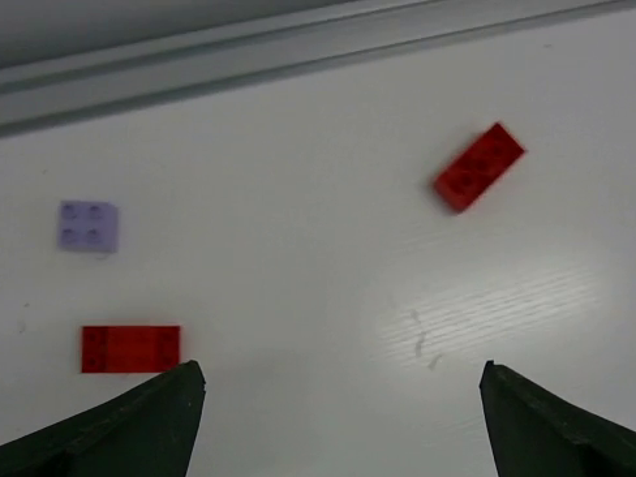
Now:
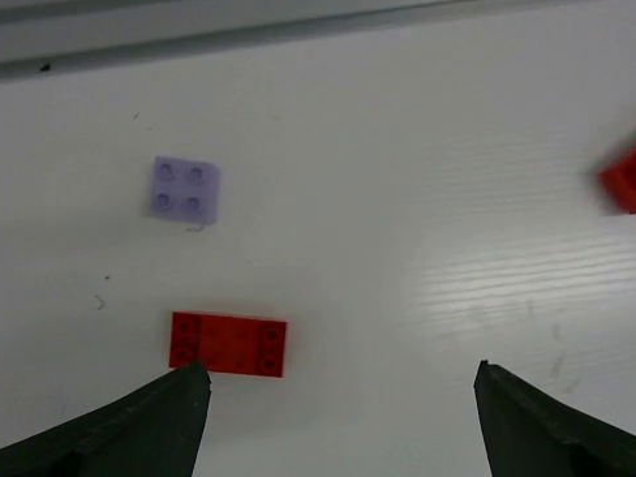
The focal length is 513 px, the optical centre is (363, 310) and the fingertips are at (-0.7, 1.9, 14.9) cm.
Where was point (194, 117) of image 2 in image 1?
[94, 168]
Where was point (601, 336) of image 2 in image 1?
[451, 318]
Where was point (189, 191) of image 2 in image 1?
[90, 225]
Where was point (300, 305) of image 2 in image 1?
[191, 312]
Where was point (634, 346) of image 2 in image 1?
[478, 324]
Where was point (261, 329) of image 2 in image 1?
[159, 333]
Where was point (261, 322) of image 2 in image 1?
[158, 328]
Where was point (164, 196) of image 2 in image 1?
[69, 230]
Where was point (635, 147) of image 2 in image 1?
[453, 160]
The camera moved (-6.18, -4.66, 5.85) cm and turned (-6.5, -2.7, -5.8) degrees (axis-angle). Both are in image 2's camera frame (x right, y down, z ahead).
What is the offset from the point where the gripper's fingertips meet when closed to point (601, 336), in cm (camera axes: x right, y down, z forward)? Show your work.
In image 1: (451, 318)
Lens distortion: small
With the camera's turn undone = (451, 318) rotated by (6.5, 2.7, 5.8) degrees = (478, 270)
Disparity in x = 478 − 601 = -123 px
Pixels from centre = 478 − 363 = 115 px
Depth = (focal length × move right − pixels from centre × move ahead) / disparity = (513 × (-6.18) − 115 × 5.85) / (-123) = (-3170.34 − 672.75) / (-123) = -3843.09 / (-123) = 31.2 cm
Right of the camera = (x − centre x) × depth / focal length = (601 − 363) × 31.2 / 513 = 14.5 cm
Down from the camera = (y − centre y) × depth / focal length = (336 − 310) × 31.2 / 513 = 1.6 cm
From the fingertips = (right, down, depth) − fingertips = (14.5, 1.6, 31.2) − (-0.7, 1.9, 14.9) = (15.2, -0.3, 16.3) cm
Between the fingers? no
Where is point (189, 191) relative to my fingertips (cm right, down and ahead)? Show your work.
In image 1: (90, 225)
Lens distortion: small
With the camera's turn undone = (90, 225) rotated by (6.5, 2.7, 5.8) degrees = (126, 140)
Disparity in x = 126 − 189 = -63 px
Pixels from centre = 126 − 363 = -237 px
Depth = (focal length × move right − pixels from centre × move ahead) / disparity = (513 × (-6.18) − (-237) × 5.85) / (-63) = (-3170.34 − (-1386.45)) / (-63) = -1783.89 / (-63) = 28.3 cm
Right of the camera = (x − centre x) × depth / focal length = (189 − 363) × 28.3 / 513 = -9.6 cm
Down from the camera = (y − centre y) × depth / focal length = (191 − 310) × 28.3 / 513 = -6.6 cm
From the fingertips = (right, down, depth) − fingertips = (-9.6, -6.6, 28.3) − (-0.7, 1.9, 14.9) = (-8.9, -8.5, 13.4) cm
Between the fingers? no
